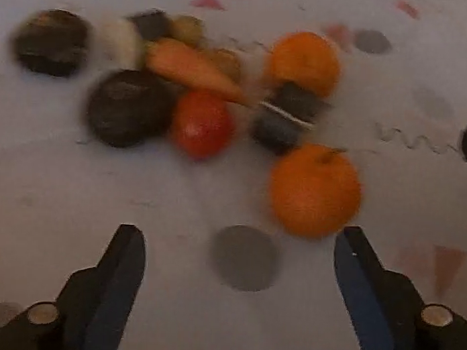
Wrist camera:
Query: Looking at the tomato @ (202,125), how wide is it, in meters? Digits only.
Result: 0.029
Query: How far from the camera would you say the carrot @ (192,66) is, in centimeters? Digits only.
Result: 19.8
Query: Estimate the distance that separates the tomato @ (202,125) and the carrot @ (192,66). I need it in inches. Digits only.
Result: 1.3
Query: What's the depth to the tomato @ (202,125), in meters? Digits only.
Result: 0.182
